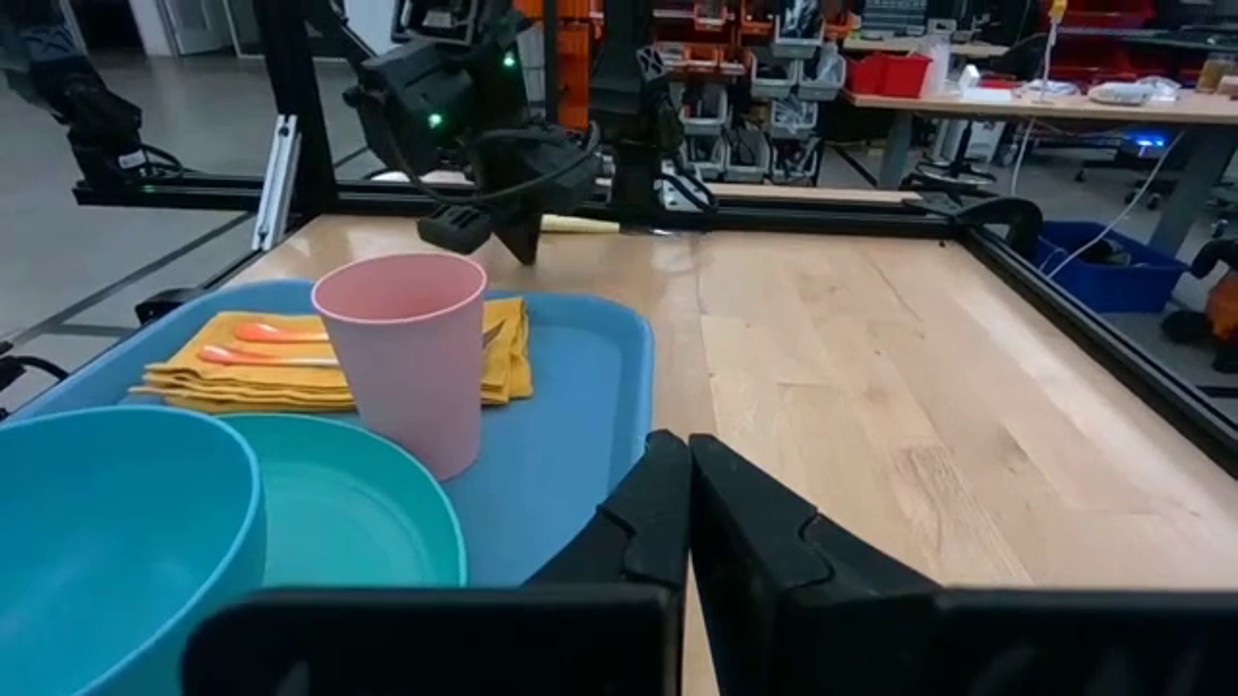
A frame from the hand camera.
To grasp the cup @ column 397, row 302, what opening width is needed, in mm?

About 69 millimeters

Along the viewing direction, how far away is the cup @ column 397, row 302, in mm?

About 354 millimeters

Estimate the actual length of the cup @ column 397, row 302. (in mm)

About 102 millimeters

